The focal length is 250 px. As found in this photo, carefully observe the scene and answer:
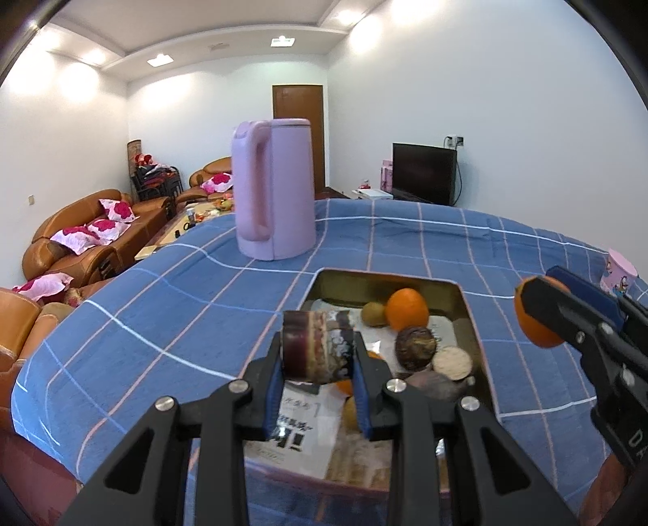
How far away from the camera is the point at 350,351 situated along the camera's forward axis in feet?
0.318

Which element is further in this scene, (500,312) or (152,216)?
(152,216)

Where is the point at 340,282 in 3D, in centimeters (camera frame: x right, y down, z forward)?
(2.5, 0.6, 25.9)

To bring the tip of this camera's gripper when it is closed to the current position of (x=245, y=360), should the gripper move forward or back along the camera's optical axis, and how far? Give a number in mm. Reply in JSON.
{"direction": "forward", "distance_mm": 73}

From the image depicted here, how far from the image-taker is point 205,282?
31.2 centimetres

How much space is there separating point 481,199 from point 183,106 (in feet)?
14.040

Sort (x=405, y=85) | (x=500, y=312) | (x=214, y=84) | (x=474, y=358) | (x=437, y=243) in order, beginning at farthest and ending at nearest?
(x=214, y=84), (x=405, y=85), (x=437, y=243), (x=500, y=312), (x=474, y=358)

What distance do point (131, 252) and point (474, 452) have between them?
2367 mm

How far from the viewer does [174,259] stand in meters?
0.324

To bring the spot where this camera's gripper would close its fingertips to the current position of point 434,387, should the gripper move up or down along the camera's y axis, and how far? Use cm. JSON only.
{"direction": "down", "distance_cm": 3.1}

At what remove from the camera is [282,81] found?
124.95 inches

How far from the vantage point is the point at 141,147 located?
2.960 m

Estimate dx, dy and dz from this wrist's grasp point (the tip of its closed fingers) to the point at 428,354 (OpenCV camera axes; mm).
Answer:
(88, 26, 42)

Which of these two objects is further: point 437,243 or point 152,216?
point 152,216

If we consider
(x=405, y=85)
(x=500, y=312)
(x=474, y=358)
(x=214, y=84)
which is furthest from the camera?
(x=214, y=84)

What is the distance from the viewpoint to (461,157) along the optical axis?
1.376 m

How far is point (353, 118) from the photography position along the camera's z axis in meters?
2.819

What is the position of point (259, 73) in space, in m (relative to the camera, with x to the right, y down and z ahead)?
(-0.952, -3.383, 2.993)

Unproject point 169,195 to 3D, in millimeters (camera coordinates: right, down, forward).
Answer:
(-2178, -1204, 3069)

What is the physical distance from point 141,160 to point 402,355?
13.804 ft

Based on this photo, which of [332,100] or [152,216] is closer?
[152,216]

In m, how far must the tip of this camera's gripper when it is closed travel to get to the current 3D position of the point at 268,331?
0.118

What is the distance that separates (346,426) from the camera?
0.149 meters

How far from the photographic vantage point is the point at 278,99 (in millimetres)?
3325

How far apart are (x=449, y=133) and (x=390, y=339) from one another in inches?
73.43

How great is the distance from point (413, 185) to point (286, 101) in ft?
9.848

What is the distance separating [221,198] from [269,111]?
200.4 centimetres
